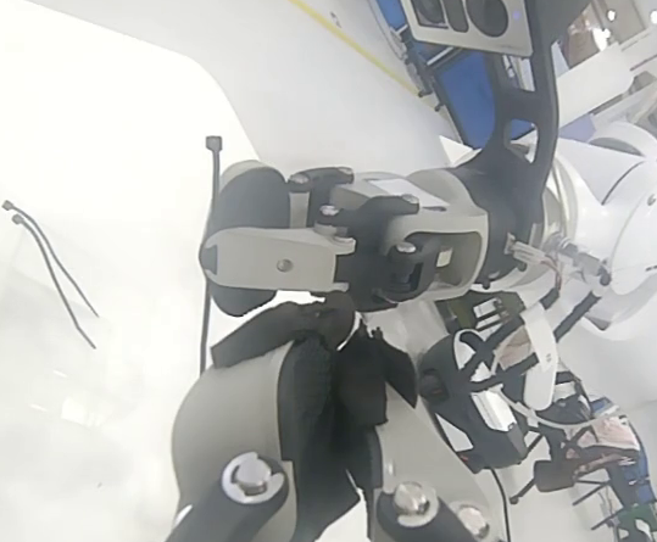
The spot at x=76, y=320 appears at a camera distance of 372 millimetres.
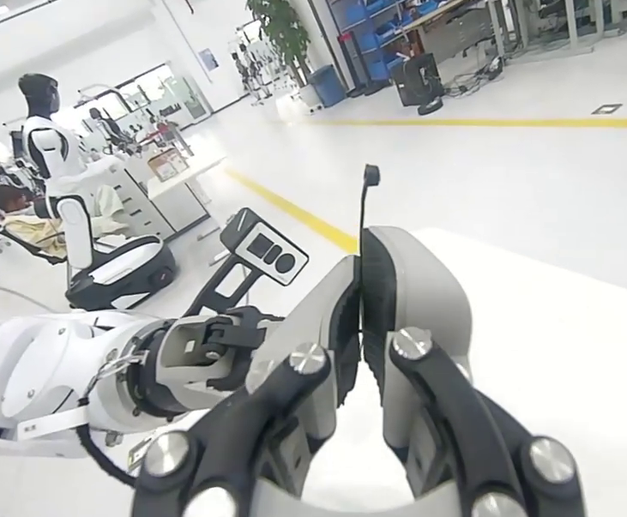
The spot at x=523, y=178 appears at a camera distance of 1889 millimetres.
